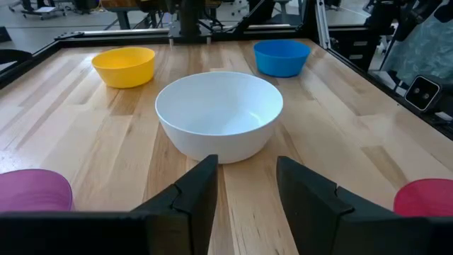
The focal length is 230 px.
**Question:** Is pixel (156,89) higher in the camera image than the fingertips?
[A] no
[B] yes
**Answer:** [B] yes

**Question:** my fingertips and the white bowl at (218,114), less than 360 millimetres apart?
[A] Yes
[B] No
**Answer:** [A] Yes

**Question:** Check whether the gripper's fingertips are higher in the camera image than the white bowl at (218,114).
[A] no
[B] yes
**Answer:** [A] no

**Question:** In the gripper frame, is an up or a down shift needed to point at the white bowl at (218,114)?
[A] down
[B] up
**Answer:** [A] down

